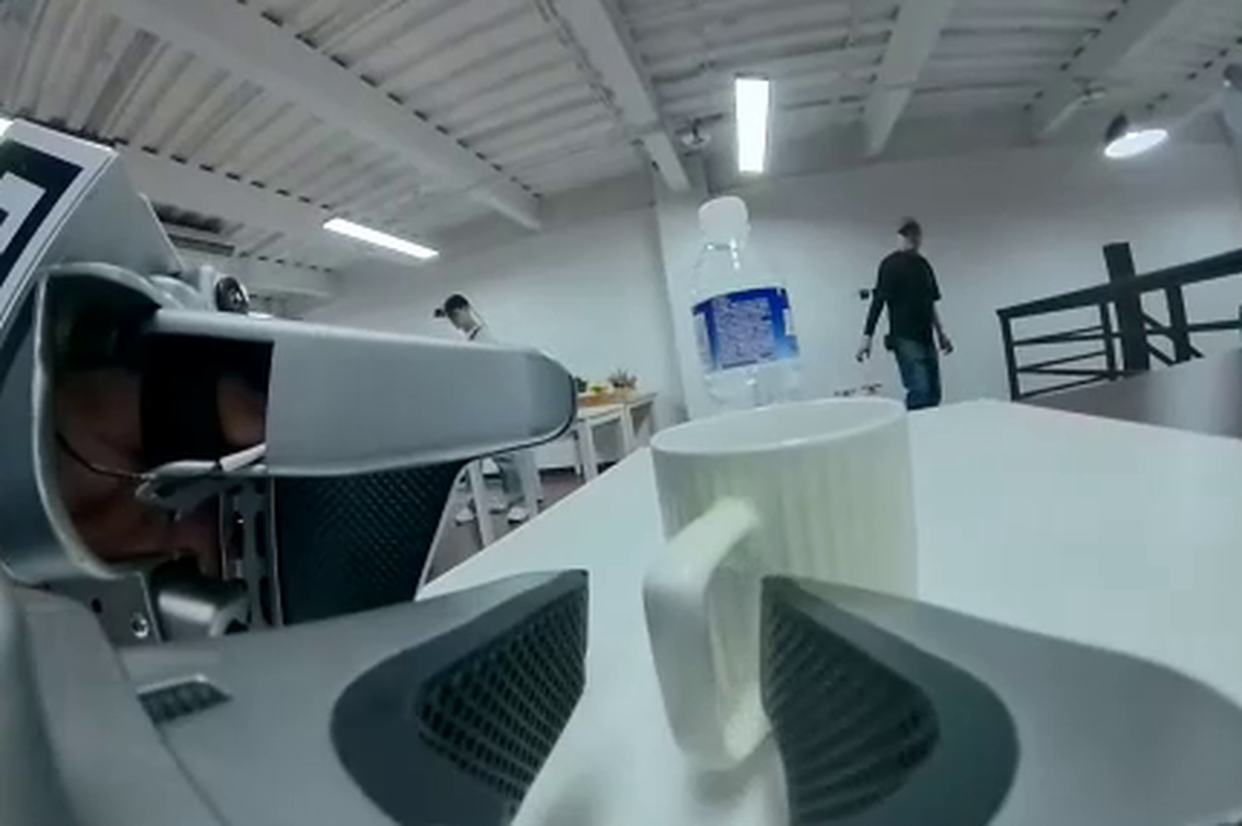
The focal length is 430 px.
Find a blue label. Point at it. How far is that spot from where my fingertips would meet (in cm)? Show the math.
Where the fingertips would meet: pixel (652, 559), depth: about 10.7 cm
Blue label: pixel (746, 330), depth: about 25.3 cm
Forward = object depth - fingertip depth = 25.3 - 10.7 = 14.6 cm
Right of the fingertips: about 4.6 cm
Down from the fingertips: about -6.7 cm
Straight-line distance = sqrt(forward^2 + right^2 + down^2) = sqrt(14.6^2 + 4.6^2 + (-6.7)^2) = 16.7 cm
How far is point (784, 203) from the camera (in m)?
3.83
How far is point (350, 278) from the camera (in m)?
4.59
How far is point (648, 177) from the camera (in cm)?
407.5
